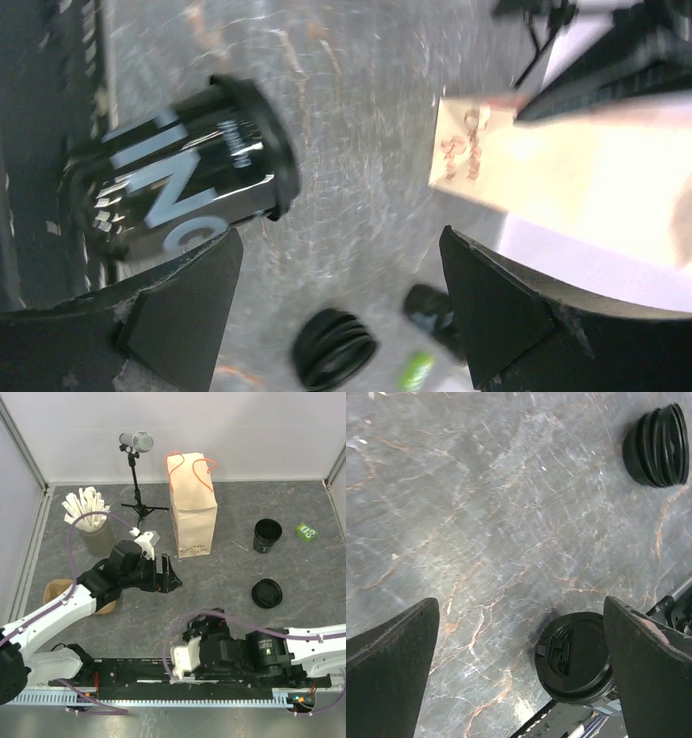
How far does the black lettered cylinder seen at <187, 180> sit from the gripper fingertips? 7.6 cm
